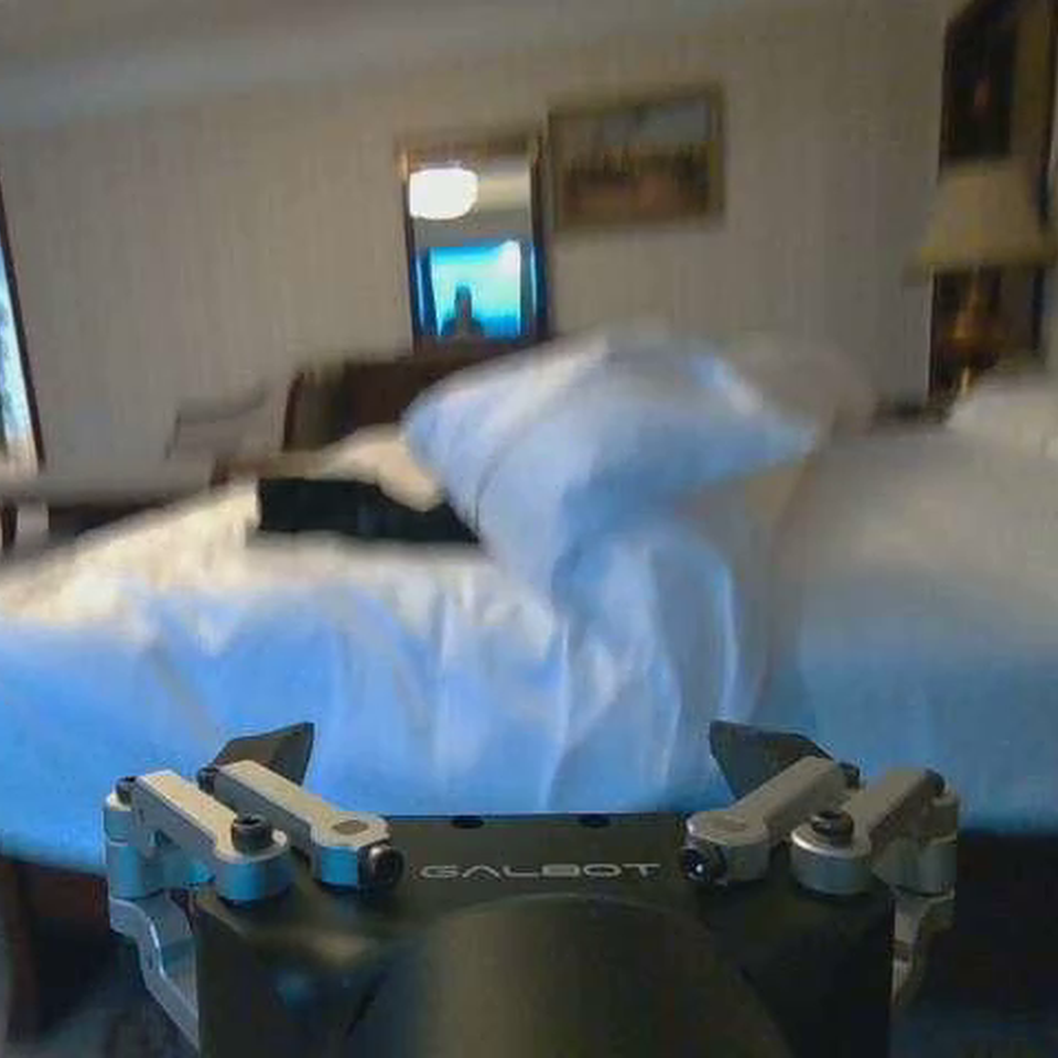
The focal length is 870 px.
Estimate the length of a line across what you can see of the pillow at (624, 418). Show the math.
Actual span ≈ 37.5 cm
Edge pixels: (458, 508), (726, 364)
Span in pixels = √((726 - 458)² + (508 - 364)²) = 304 px
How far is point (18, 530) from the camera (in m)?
4.941
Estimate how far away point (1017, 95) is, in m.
2.922
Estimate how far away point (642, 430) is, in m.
0.904
